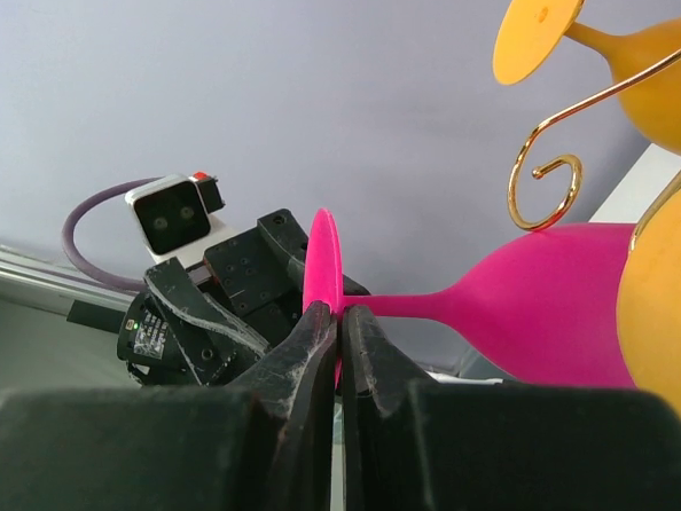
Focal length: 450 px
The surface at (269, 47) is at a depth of 51.3cm.
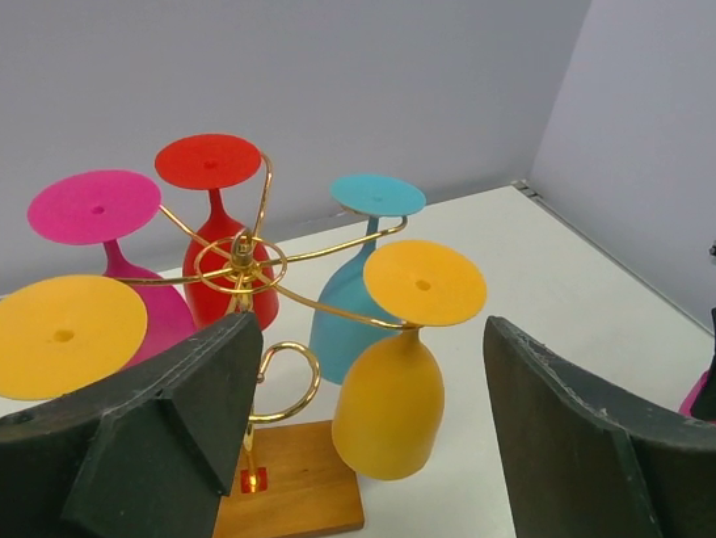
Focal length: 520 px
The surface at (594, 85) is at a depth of 93.7cm.
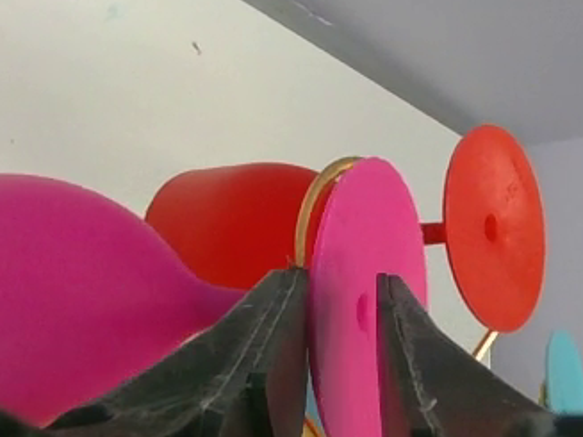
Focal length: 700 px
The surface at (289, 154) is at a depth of 70.2cm.
